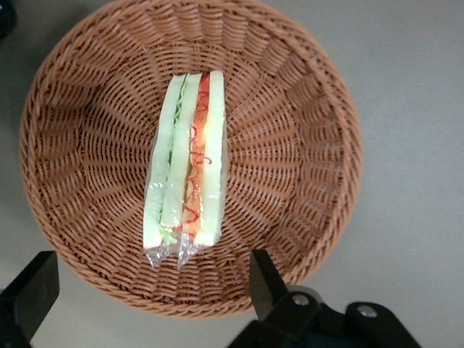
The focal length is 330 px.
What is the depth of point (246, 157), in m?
0.31
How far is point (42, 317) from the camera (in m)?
0.13
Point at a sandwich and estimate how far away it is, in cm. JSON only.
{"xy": [185, 162], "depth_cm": 23.6}
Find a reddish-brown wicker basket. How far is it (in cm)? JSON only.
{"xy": [84, 110], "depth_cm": 31.5}
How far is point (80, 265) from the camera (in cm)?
30.5
